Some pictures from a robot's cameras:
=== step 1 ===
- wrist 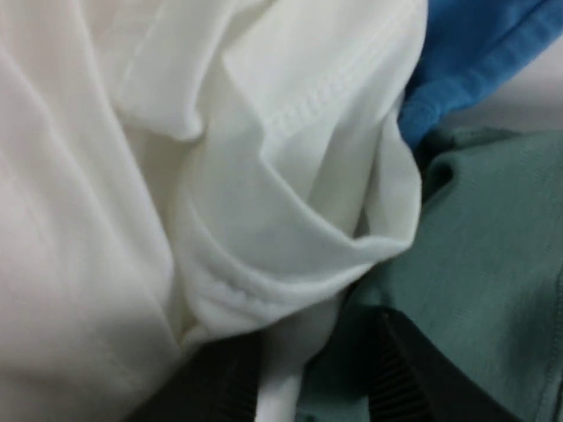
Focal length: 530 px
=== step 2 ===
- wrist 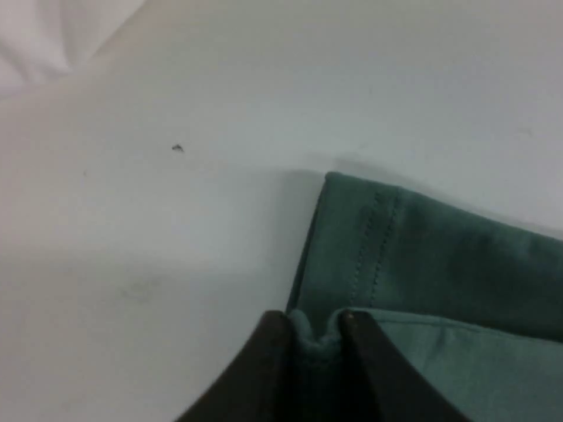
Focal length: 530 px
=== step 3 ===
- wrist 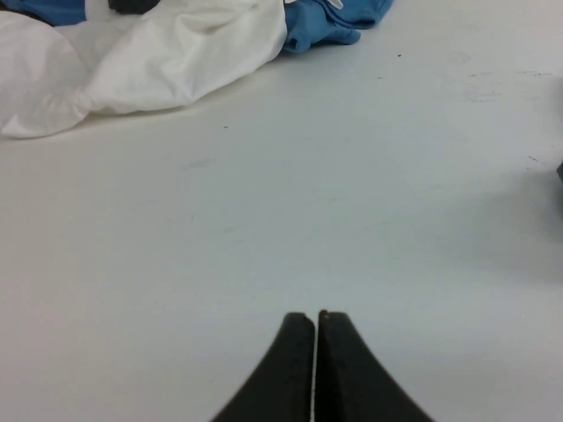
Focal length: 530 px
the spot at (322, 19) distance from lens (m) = 0.458
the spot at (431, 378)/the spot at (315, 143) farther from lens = spot at (315, 143)
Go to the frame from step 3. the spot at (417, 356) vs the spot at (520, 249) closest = spot at (417, 356)
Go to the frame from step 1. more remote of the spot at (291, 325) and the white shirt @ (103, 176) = spot at (291, 325)
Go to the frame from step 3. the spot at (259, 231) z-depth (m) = 0.313
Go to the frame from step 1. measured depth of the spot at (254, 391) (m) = 0.109
